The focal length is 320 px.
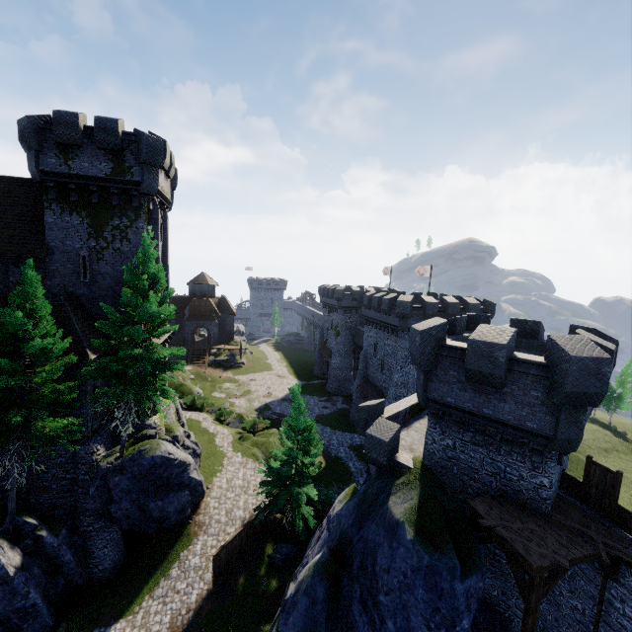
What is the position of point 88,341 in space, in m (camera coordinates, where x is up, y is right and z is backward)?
(-1.60, -14.47, -20.09)

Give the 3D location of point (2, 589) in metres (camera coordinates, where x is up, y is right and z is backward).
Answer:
(-13.26, -15.23, -15.35)

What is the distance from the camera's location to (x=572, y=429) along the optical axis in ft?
35.8

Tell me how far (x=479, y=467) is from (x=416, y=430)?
708 cm

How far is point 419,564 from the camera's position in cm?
1183

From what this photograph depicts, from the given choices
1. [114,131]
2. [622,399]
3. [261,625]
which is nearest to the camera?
[261,625]

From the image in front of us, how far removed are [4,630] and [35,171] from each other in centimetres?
2519

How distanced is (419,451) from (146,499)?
661 inches

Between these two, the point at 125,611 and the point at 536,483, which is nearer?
the point at 536,483

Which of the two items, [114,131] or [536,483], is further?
[114,131]

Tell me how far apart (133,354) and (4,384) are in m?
5.29

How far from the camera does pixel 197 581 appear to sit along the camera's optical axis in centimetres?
1884

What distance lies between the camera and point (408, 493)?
46.6ft

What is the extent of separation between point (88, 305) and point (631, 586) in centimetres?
3006

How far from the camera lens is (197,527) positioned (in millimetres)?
21797

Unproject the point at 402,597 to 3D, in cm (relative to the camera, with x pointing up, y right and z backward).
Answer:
(-1062, 325, -1190)

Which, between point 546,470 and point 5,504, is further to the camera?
point 5,504

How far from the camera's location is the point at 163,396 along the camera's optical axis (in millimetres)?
18859

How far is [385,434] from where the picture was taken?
641 inches

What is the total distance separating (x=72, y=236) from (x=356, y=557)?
83.0 ft

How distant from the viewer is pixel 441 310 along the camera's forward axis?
32344 mm

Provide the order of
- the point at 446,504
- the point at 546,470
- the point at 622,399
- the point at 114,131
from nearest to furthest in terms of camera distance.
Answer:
the point at 546,470, the point at 446,504, the point at 114,131, the point at 622,399

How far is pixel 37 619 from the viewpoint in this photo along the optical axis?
53.7 ft
